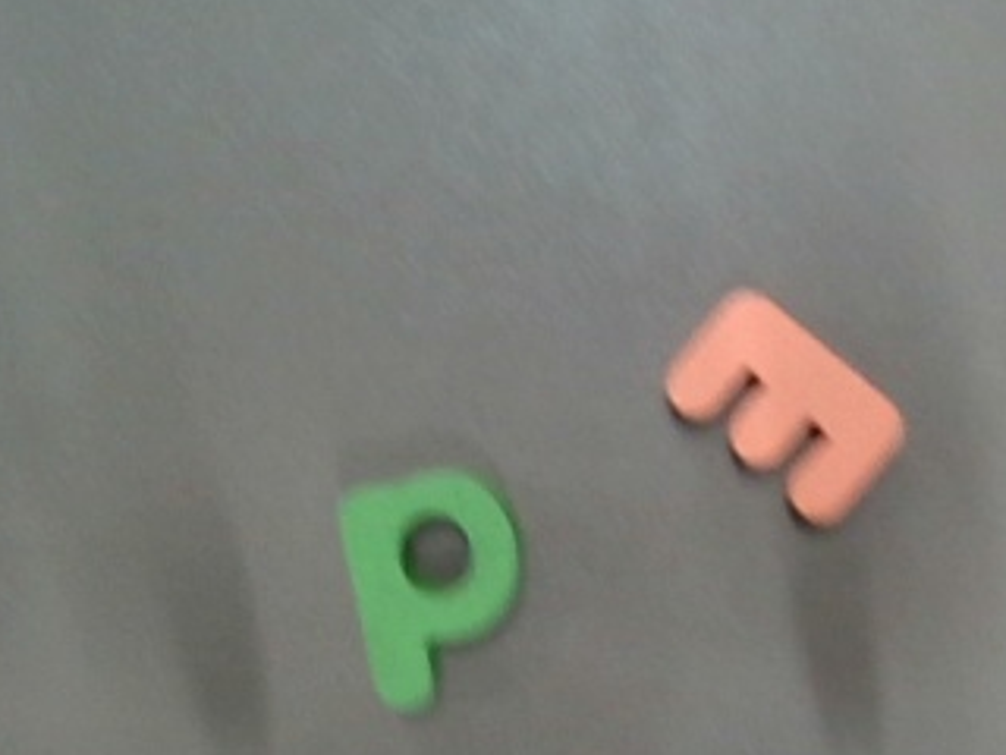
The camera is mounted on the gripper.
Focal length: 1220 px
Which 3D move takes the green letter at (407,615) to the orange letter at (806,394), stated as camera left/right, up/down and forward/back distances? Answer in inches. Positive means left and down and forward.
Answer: -2.3, -1.2, +0.0
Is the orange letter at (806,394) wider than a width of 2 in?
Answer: Nope.
